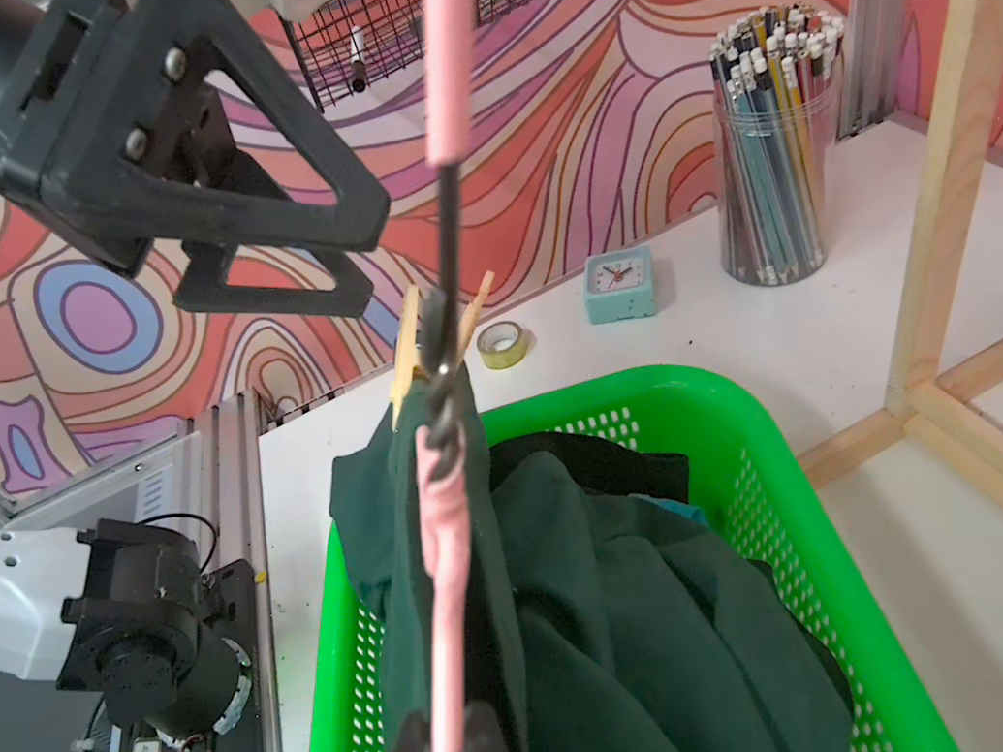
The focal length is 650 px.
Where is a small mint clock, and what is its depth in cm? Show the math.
Position in the image: (619, 273)
Opposite edges: (584, 290), (653, 280)
Apparent span = √((653 − 584)² + (290 − 280)²) = 70 px
True span ≈ 6.0 cm
Distance = focal length × true span / apparent span = 650 × 6.0 / 70 = 55.7 cm
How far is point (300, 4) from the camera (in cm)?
24.8
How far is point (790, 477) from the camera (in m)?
0.332
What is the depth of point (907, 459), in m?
0.418
